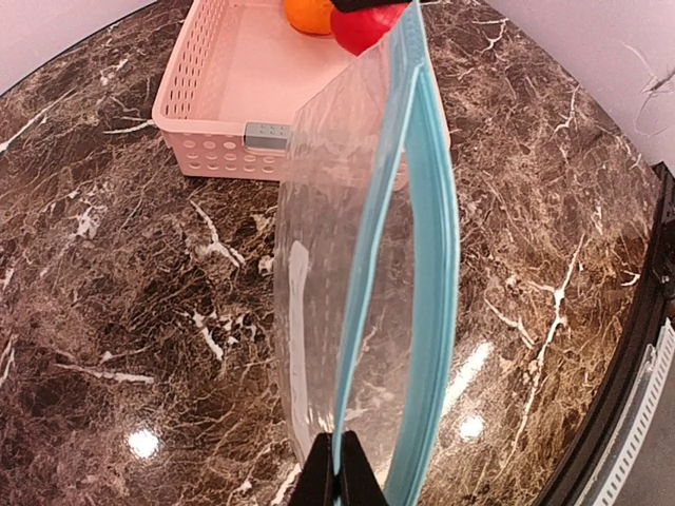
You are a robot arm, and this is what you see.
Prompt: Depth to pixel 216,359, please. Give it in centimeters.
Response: 24.5 cm

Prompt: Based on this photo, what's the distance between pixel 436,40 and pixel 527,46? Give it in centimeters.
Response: 20.8 cm

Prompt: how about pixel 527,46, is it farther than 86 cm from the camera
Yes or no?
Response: no

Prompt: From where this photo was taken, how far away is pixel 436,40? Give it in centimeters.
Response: 41.8 cm

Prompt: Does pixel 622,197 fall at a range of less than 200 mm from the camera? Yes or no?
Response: no

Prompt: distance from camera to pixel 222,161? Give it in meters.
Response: 0.250 m

